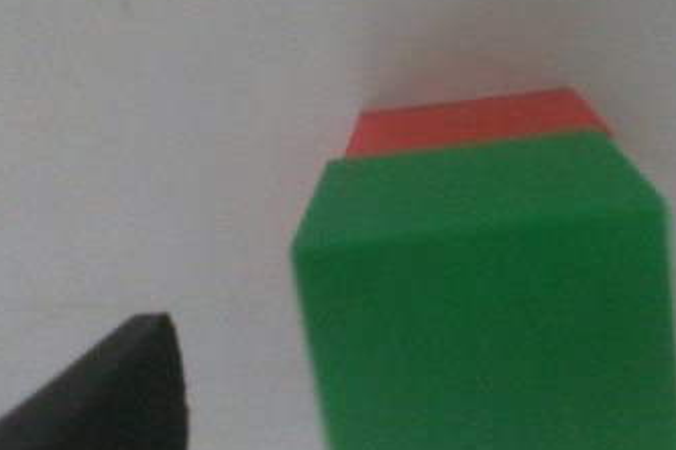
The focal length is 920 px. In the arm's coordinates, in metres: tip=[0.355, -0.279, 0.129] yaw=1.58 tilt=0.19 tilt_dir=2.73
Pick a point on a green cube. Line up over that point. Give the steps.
Green cube: pixel (493, 324)
Going straight down, the gripper lands at: (470, 367)
Offset right in the image ≈ 0.003 m
Offset up in the image ≈ 0.006 m
Image right, in the arm's axes = (cos(yaw), sin(yaw)) = (cos(1.58), sin(1.58)) = (-0.009, 1.000)
Image up, in the arm's axes = (-sin(yaw), cos(yaw)) = (-1.000, -0.009)
Move = offset right × image right + offset up × image up = 0.003 × (-0.009, 1.000) + 0.006 × (-1.000, -0.009) = (-0.006, 0.003) m
Target = tip + move = (0.355, -0.279) + (-0.006, 0.003) = (0.349, -0.276) m
Distance to move = √((-0.006)² + 0.003²) = 0.007 m
Lined up before the move (within 0.02 m)? 0.007 < 0.02, so yes
